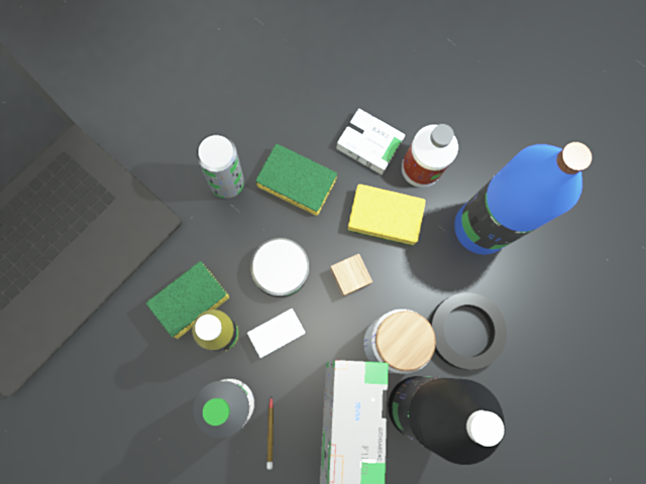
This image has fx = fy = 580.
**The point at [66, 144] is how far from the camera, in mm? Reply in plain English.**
I'd estimate 891mm.

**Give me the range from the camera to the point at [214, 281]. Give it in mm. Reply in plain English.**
That's 830mm.

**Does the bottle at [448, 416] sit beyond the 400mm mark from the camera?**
yep

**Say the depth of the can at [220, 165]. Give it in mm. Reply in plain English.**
Depth: 769mm.

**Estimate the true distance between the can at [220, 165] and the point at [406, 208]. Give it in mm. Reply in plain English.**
Roughly 286mm.

